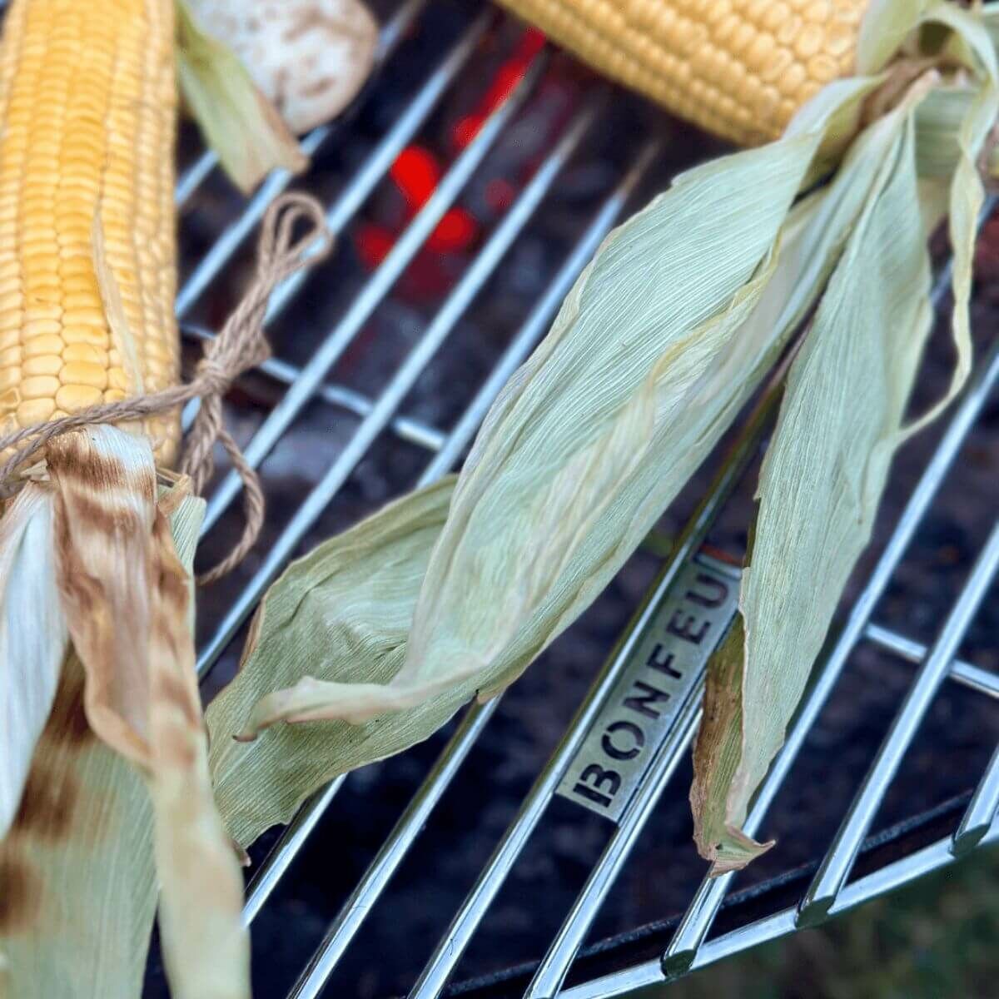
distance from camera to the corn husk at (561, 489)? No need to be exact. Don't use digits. Thirty-five centimetres.
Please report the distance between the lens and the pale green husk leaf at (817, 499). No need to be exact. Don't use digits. Thirty-nine centimetres.
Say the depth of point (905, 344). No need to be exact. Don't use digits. Forty-three centimetres.
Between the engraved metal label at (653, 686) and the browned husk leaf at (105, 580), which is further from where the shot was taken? The engraved metal label.
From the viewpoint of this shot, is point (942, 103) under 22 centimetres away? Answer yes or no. No.
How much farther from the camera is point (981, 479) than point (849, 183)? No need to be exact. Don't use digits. Nine centimetres.
